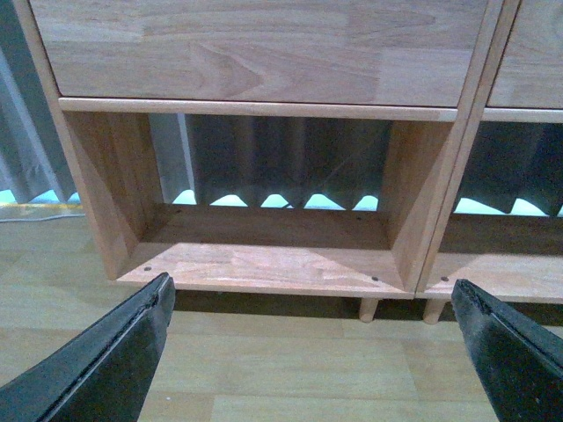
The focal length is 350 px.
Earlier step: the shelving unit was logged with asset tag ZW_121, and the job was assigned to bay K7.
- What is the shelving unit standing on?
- It is standing on a pale floor that looks like wood.
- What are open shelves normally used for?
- Storing or displaying things.
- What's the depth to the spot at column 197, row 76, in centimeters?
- 44.0 centimetres
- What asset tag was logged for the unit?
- The unit's asset tag was logged as ZW_121.
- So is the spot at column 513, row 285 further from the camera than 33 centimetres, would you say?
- Yes
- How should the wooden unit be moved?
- Lift with two people, don't drag it.
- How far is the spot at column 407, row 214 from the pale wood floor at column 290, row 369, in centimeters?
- 36.1 centimetres
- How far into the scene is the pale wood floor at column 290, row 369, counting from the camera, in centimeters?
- 65.7 centimetres
